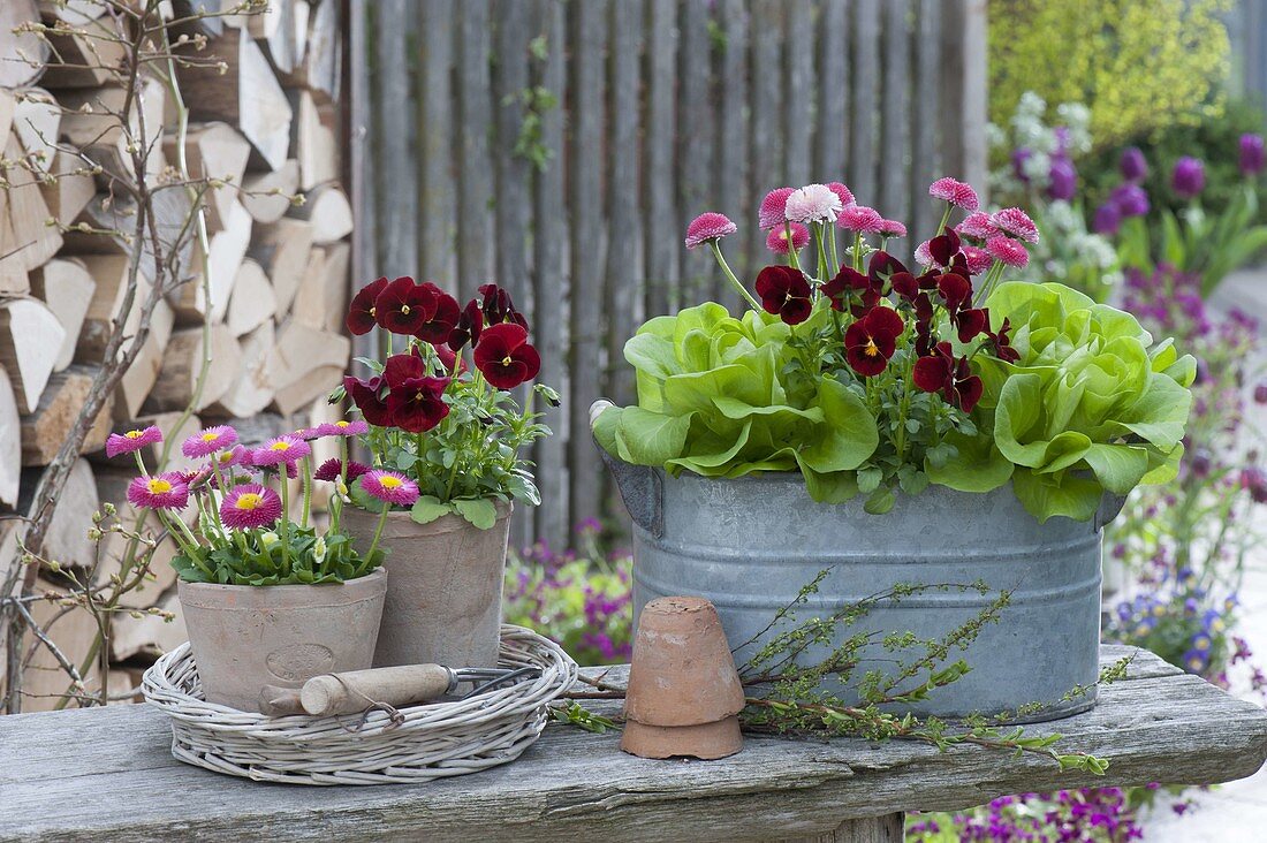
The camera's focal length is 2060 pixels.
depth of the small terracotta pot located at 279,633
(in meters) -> I'd estimate 1.294m.
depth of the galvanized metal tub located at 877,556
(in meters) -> I'd estimate 1.372m.
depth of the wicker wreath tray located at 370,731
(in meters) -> I'd estimate 1.281m.
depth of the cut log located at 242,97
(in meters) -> I'd estimate 2.144m.
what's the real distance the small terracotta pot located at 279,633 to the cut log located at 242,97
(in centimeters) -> Around 98.9cm.
